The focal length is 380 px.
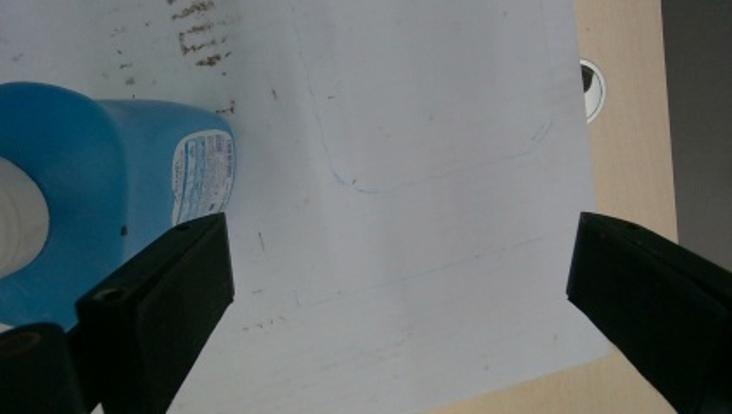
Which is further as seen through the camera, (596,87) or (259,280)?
(596,87)

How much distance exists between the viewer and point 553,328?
320 millimetres

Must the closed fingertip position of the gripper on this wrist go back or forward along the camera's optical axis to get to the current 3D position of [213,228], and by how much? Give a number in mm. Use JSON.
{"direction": "back", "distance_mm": 25}

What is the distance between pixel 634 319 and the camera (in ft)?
0.257

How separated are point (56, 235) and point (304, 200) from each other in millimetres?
167

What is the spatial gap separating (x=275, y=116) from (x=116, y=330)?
0.736 feet

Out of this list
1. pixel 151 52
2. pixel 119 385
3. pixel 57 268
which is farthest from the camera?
pixel 151 52

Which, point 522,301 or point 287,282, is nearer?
point 287,282

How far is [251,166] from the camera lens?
10.63 inches

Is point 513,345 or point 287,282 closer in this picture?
point 287,282

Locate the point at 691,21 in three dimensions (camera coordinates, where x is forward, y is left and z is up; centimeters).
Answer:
(30.5, -26.6, 15.1)

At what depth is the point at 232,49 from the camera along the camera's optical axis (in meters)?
0.255

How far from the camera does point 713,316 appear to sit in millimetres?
61

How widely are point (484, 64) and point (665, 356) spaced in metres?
0.246

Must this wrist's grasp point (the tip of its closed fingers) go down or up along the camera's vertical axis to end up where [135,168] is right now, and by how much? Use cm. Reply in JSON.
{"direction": "up", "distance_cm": 2.0}

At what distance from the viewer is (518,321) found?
1.035ft

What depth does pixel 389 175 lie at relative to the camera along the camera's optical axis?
282mm

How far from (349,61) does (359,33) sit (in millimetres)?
20

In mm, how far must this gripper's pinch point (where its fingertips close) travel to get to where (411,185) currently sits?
177

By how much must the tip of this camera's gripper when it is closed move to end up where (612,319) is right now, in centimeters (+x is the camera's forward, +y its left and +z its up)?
(-2.8, -4.7, -1.9)

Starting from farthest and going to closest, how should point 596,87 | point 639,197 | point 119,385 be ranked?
point 639,197
point 596,87
point 119,385

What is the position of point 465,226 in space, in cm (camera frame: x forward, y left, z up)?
(29.6, -7.9, -1.6)

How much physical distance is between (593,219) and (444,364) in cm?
26.1

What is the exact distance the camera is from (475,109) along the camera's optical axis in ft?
0.923

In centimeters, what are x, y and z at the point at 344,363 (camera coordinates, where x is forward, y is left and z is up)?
(30.4, 1.7, -12.7)

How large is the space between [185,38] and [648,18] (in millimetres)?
356

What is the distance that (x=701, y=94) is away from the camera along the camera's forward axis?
316 millimetres
